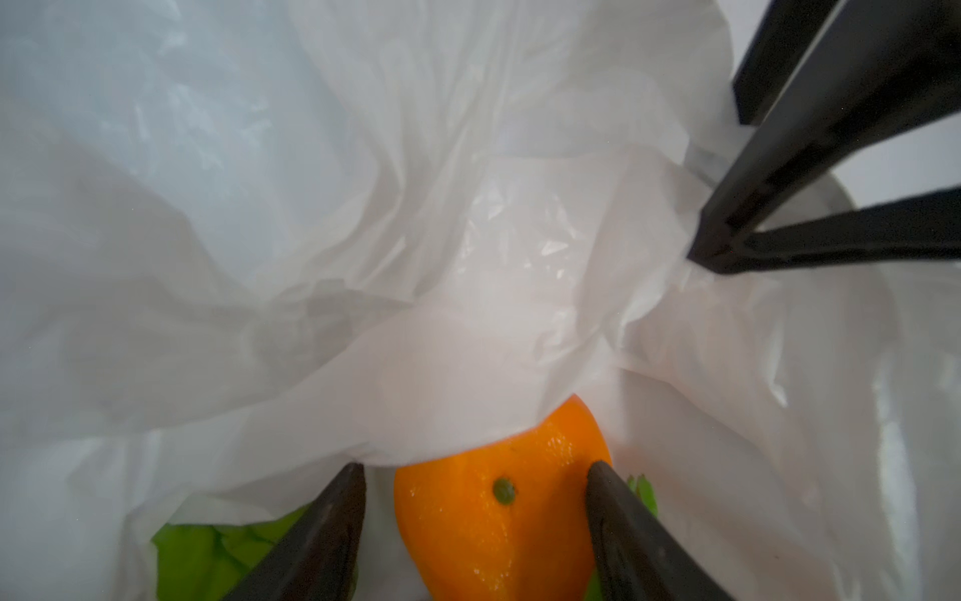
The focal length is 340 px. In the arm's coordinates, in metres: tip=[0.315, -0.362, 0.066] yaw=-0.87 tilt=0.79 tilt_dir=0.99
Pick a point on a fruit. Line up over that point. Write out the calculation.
Fruit: pixel (492, 514)
Going straight down, the gripper lands at: (473, 487)
Gap right in the image ≈ 0.005 m
Gap up in the image ≈ -0.006 m
Image right, in the arm's axes = (cos(yaw), sin(yaw)) = (cos(-0.87), sin(-0.87)) = (0.645, -0.764)
Image up, in the arm's axes = (-sin(yaw), cos(yaw)) = (0.764, 0.645)
Move = gap right × image right + gap up × image up = 0.005 × (0.645, -0.764) + (-0.006) × (0.764, 0.645) = (-0.001, -0.008) m
New position = tip + move = (0.315, -0.362) + (-0.001, -0.008) = (0.314, -0.370) m
Length of the move = √((-0.001)² + (-0.008)²) = 0.008 m
Lined up to begin with (within 0.02 m)? 0.008 < 0.02, so yes
